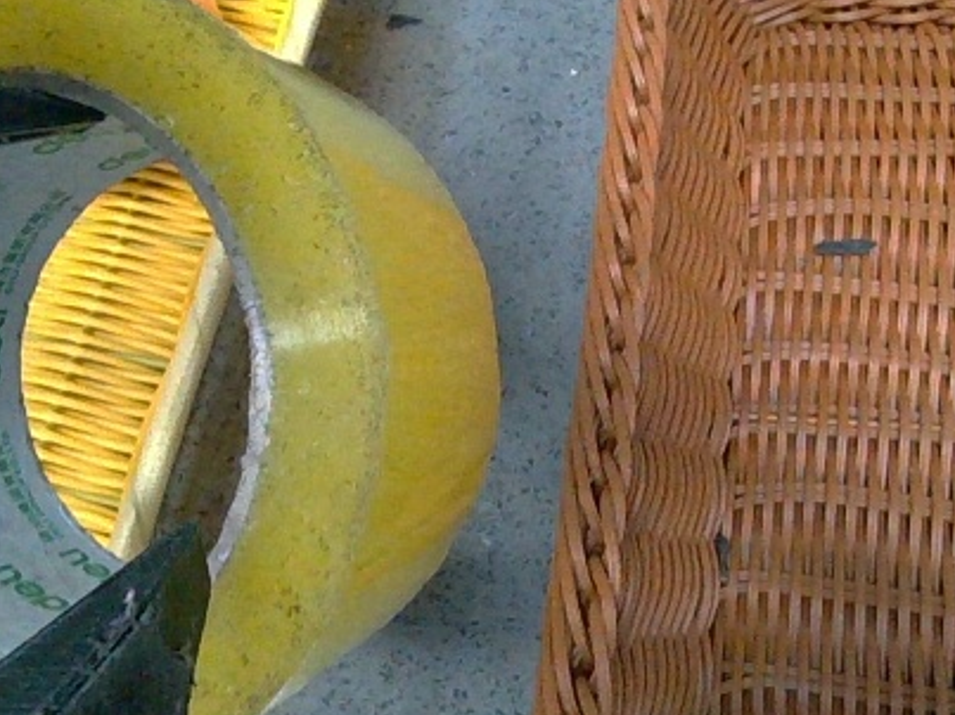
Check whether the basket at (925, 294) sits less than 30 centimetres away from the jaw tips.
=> yes
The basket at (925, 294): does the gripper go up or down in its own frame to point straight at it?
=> down
